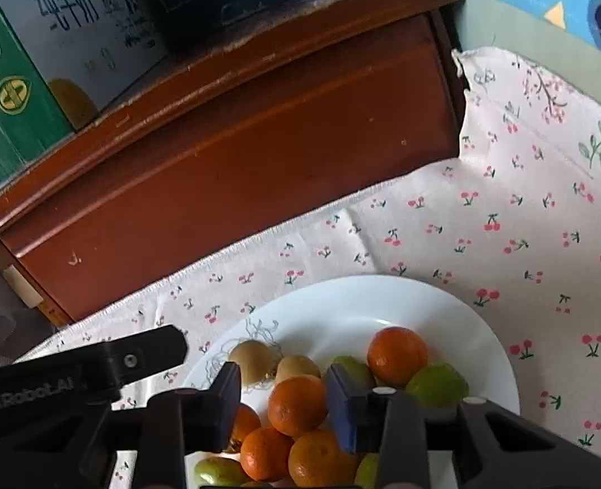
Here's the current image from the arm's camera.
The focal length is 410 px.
Q: Find an orange and give the pixel. Don't guess: give "none" if it isn't shown.
A: 297,401
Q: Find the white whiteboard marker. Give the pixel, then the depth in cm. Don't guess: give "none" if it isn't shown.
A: none
Q: Not the pixel distance, the real one: how far is the spot at 283,318 from the spot at 176,188, in cm? Roughly is fine. Just the number.
A: 15
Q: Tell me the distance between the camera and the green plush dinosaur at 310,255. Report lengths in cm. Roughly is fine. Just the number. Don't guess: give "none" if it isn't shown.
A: none
Q: Give the pixel coordinates of a cherry-print cloth. Don't guess: give "none" if it isn't shown.
A: 565,257
Q: Depth of the green carton from the viewer, in cm? Roughly is fine. Just the number. Don't guess: give "none" if it isn't shown.
A: 24
Q: Locate the wooden cabinet with one point. Don't guess: give "none" if it isn't shown.
A: 228,139
